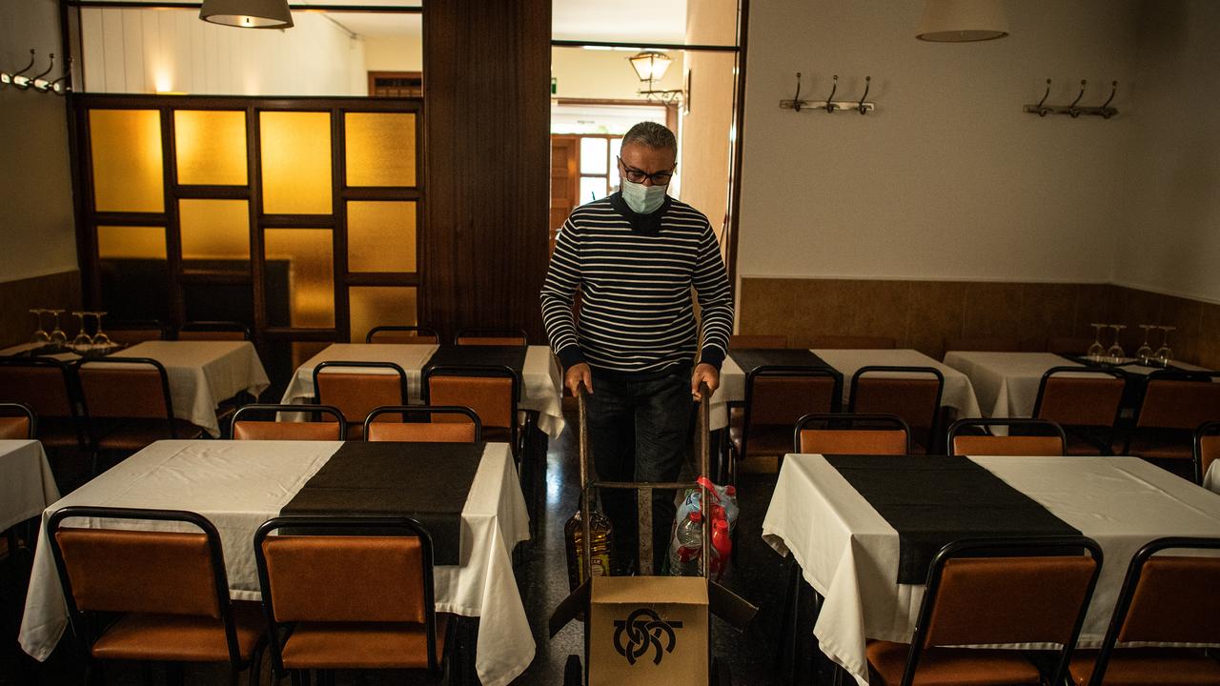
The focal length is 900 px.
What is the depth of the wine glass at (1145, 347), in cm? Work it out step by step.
Edges: (1148, 324), (1143, 365)
True size ≈ 22.3 cm
Size in pixels = √((1148 - 1143)² + (365 - 324)²) = 41 px
Depth = focal length × true size / size in pixels = 900 × 22.3 / 41 = 489.5 cm
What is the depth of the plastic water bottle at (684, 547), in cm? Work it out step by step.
Edges: (689, 512), (685, 575)
True size ≈ 18.8 cm
Size in pixels = √((689 - 685)² + (575 - 512)²) = 63 px
Depth = focal length × true size / size in pixels = 900 × 18.8 / 63 = 268.6 cm
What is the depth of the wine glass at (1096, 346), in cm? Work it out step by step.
Edges: (1100, 323), (1094, 362)
True size ≈ 21.4 cm
Size in pixels = √((1100 - 1094)² + (362 - 323)²) = 39 px
Depth = focal length × true size / size in pixels = 900 × 21.4 / 39 = 493.8 cm
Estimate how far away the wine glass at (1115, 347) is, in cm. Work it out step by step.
Edges: (1118, 324), (1115, 364)
True size ≈ 21.3 cm
Size in pixels = √((1118 - 1115)² + (364 - 324)²) = 40 px
Depth = focal length × true size / size in pixels = 900 × 21.3 / 40 = 479.2 cm
